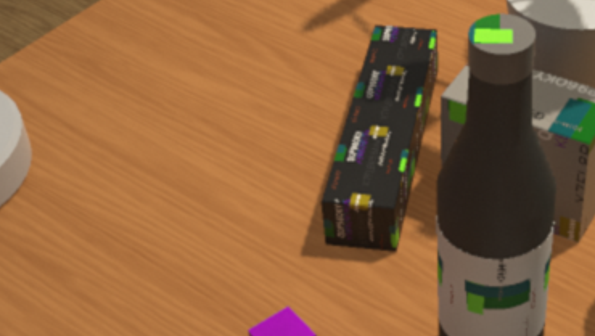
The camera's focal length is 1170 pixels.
**Question:** Estimate how far from the lens the point at (221, 145) is. Measure in cm. No need to be exact.
**Answer:** ~83 cm

**Question:** Give me the depth of the point at (594, 177). Measure in cm. No need to be exact.
**Answer:** ~71 cm

**Question:** Out of the point at (558, 159) and the point at (497, 158), which is closer in?
**Answer:** the point at (497, 158)

**Question:** If I'm looking through this camera, how far away is the point at (221, 331), in cm? No need to be exact.
**Answer:** ~70 cm

**Question:** I'd like to know the distance between the point at (221, 331) and the point at (287, 317). Measure in cm. No need to be exact.
**Answer:** ~5 cm

**Question:** I want to know how far the point at (237, 229) is from the camera. Measure in cm. No need to be exact.
**Answer:** ~77 cm

**Question:** Depth of the point at (287, 317) from the viewer, in cm? No need to be exact.
**Answer:** ~67 cm

